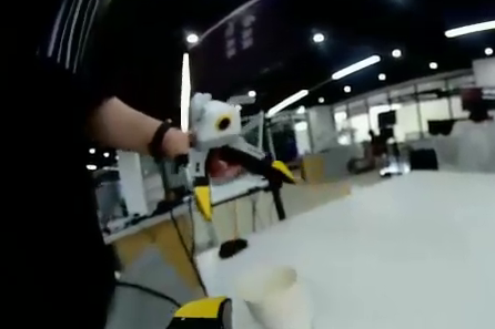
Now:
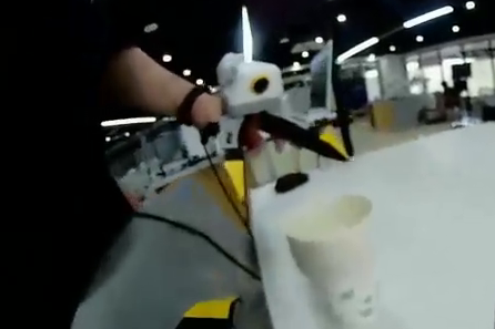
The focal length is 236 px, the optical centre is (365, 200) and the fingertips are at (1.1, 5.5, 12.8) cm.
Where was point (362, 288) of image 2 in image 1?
out of view
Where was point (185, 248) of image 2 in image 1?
[154, 309]
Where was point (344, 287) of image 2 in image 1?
out of view
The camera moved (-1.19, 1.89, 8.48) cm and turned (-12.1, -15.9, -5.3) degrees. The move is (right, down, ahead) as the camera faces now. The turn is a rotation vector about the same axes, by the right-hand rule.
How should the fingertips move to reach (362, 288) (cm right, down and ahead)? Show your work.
Same point in image 1: out of view, so can't triangulate
Depth by eye ≈ 17.6 cm
Right of the camera ≈ -0.2 cm
Down from the camera ≈ 6.9 cm
Offset = (right, down, depth) - fingertips = (-0.2, 6.9, 17.6) - (1.1, 5.5, 12.8) = (-1.3, 1.4, 4.8) cm
Between the fingers? no
